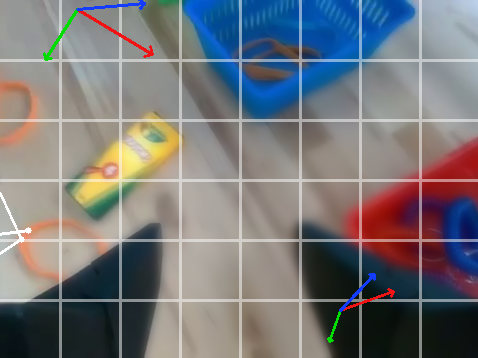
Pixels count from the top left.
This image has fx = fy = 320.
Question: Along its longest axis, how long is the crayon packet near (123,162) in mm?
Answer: around 97 mm

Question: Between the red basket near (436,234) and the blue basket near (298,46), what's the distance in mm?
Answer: around 197 mm

